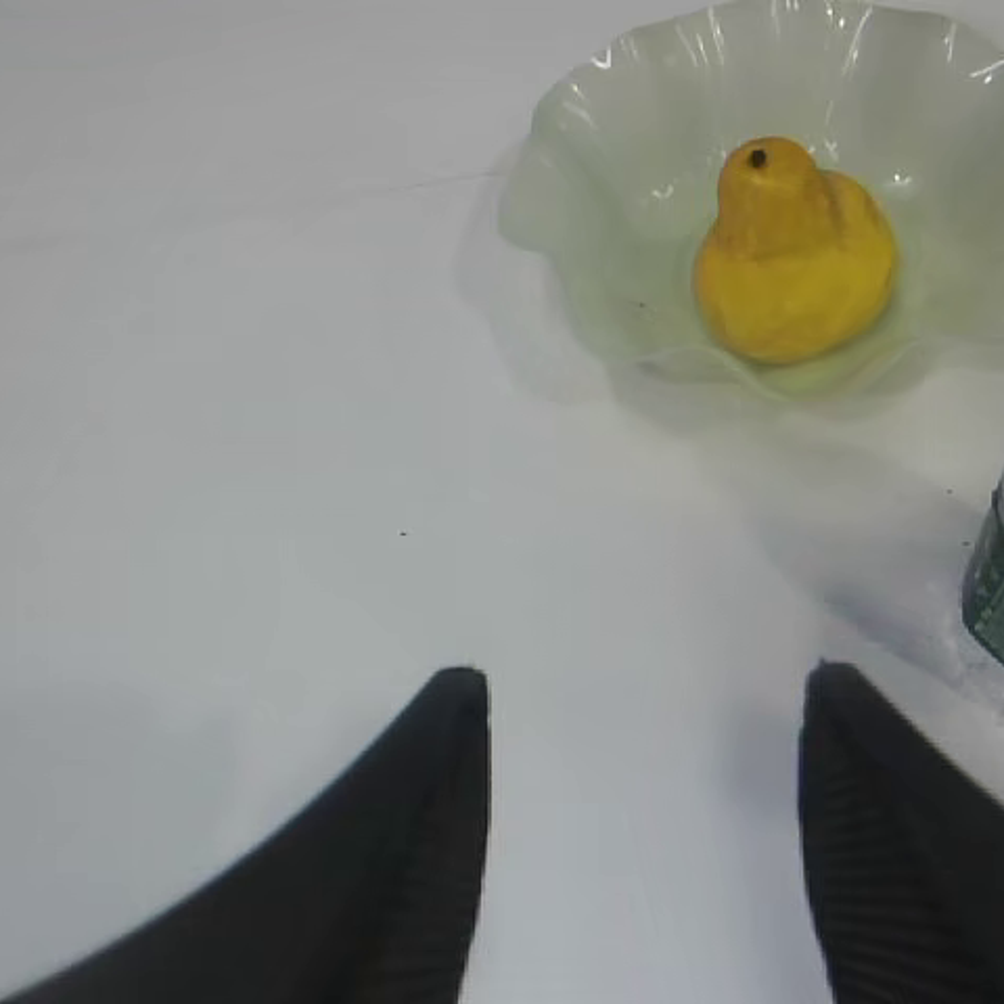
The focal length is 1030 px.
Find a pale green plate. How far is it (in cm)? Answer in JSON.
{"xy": [984, 172], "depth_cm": 41.5}
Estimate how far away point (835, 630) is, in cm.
33.6
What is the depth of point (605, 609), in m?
0.35
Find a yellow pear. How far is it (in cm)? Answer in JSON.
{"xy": [797, 256], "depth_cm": 35.3}
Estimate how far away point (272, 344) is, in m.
0.43
